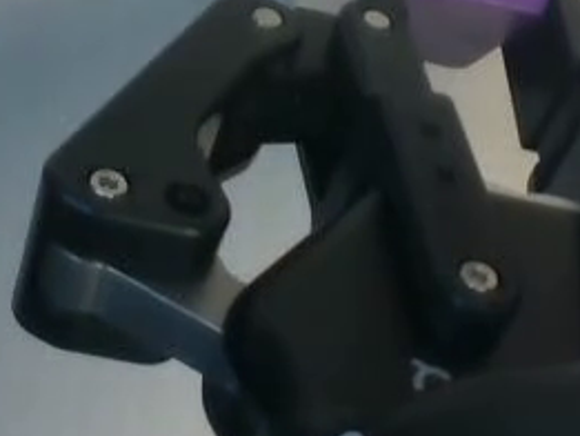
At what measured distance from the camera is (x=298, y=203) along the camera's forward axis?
1.096ft

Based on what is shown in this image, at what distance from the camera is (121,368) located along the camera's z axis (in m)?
0.362

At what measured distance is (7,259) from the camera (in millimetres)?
340

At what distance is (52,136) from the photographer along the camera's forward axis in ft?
1.047

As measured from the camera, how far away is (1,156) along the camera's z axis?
0.322 metres

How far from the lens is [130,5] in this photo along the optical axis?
11.79 inches
